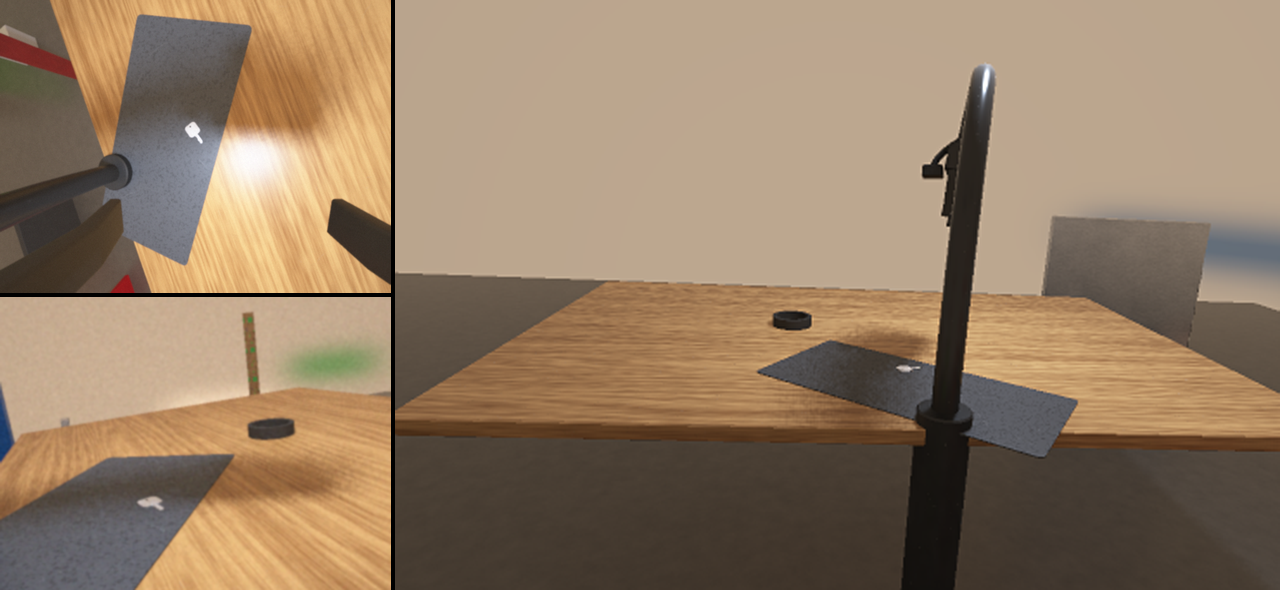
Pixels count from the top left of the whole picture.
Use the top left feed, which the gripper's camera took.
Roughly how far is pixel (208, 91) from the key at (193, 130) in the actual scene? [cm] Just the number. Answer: 8.9
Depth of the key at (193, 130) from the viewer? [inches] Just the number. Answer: 15.1
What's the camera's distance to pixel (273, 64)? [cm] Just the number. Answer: 33.3
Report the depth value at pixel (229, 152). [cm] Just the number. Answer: 36.9
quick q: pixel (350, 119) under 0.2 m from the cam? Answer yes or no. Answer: No
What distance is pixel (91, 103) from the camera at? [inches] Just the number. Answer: 18.2
